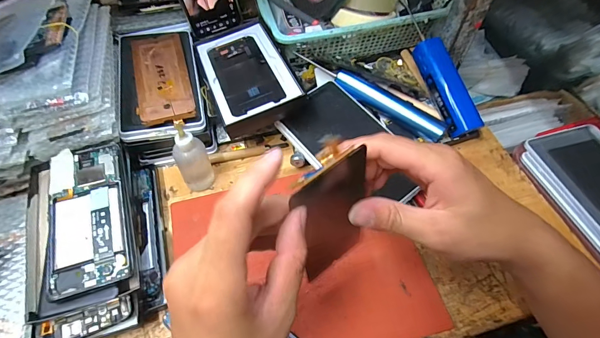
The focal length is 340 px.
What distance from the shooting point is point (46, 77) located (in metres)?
0.320

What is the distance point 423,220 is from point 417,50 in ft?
0.940

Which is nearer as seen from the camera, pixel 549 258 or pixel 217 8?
pixel 549 258

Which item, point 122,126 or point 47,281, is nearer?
point 47,281

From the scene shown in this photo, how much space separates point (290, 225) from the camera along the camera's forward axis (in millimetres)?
213

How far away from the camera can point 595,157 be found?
45.9cm

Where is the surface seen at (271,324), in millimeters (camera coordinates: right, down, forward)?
(-16, 88, 195)

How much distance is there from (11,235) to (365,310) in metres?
0.376

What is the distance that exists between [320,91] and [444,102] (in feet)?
0.505

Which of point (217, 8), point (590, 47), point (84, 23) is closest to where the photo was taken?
point (84, 23)

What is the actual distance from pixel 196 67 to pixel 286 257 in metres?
0.332

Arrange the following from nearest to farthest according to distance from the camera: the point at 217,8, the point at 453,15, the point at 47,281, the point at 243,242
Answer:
the point at 243,242
the point at 47,281
the point at 453,15
the point at 217,8

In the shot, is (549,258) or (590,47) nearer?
(549,258)

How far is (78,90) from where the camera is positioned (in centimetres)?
32.9

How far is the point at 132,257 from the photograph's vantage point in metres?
0.320

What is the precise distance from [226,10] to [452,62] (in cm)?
31.1

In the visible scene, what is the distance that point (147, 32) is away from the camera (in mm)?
469

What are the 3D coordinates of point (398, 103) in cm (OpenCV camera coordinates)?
(12.3, -8.3, 44.4)

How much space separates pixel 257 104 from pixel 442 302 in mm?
281

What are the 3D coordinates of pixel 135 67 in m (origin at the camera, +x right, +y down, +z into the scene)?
(-0.218, -0.135, 0.439)

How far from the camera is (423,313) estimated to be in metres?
0.340

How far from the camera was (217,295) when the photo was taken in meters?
0.167

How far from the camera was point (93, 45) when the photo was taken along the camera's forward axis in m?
0.374
